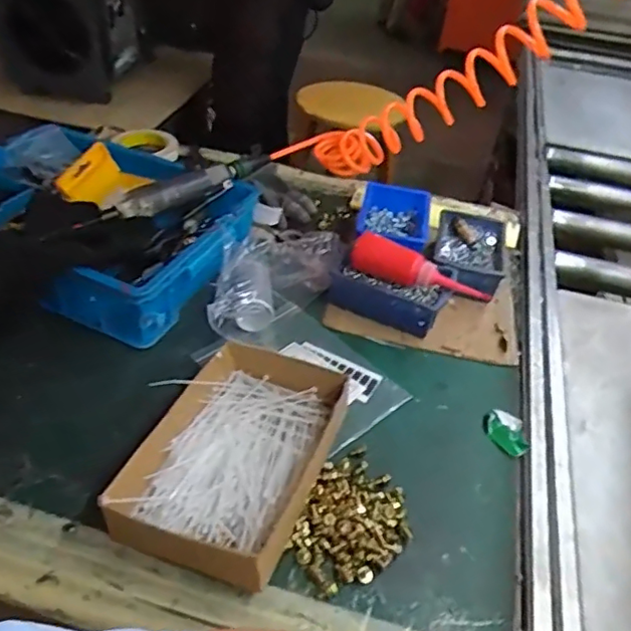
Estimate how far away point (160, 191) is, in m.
0.728
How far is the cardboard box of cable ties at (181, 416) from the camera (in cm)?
52.5
